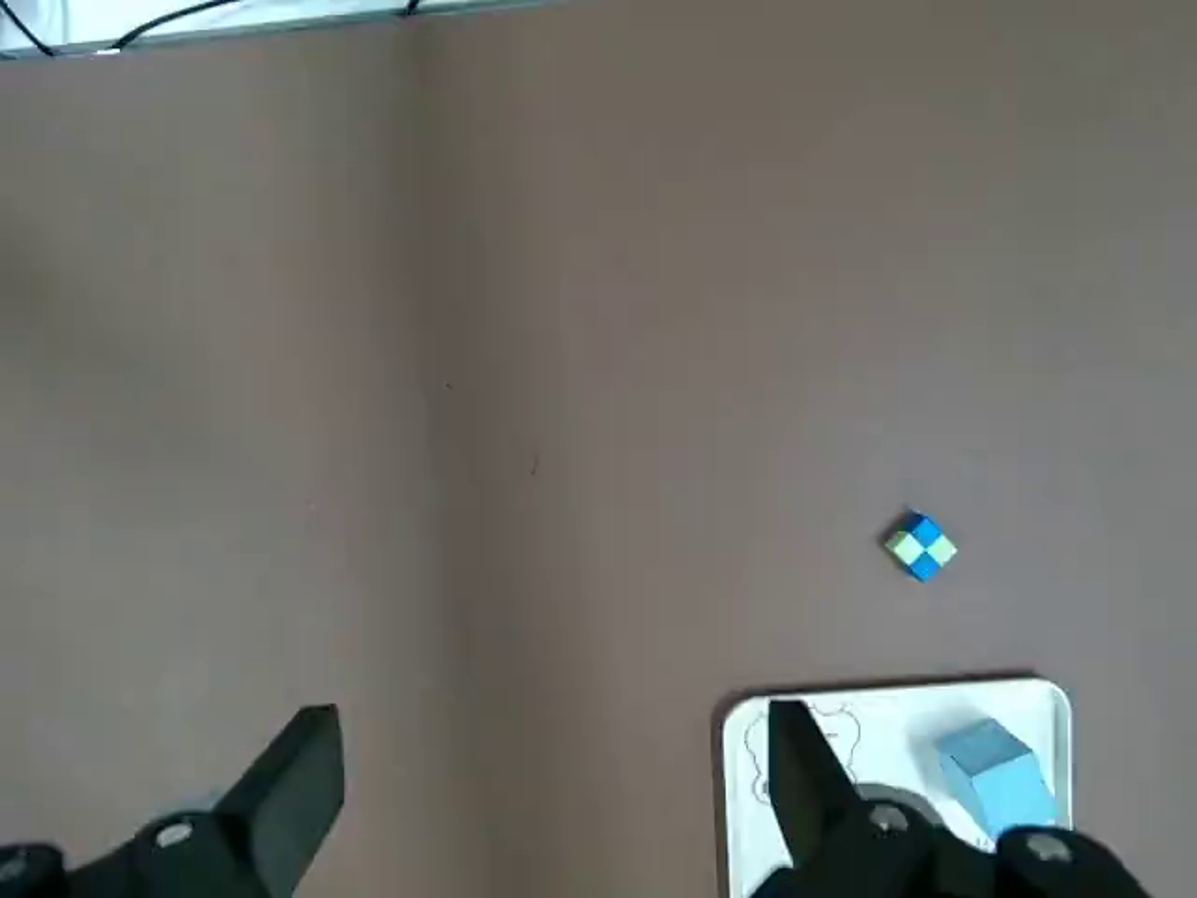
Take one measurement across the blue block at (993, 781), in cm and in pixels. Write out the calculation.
Physical size: about 7.2 cm
Edges: (956, 798), (1037, 763)
Size in pixels = sqrt((1037 - 956)^2 + (798 - 763)^2) = 88 px
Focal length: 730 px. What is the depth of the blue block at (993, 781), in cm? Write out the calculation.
Depth = focal length * physical size / size in pixels = 730 * 7.2 / 88 = 59.7 cm
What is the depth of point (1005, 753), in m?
0.591
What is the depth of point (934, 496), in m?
0.624
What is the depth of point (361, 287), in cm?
60.4
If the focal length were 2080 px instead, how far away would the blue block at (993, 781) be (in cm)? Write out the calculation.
Depth = focal length * physical size / size in pixels = 2080 * 7.2 / 88 = 170.2 cm
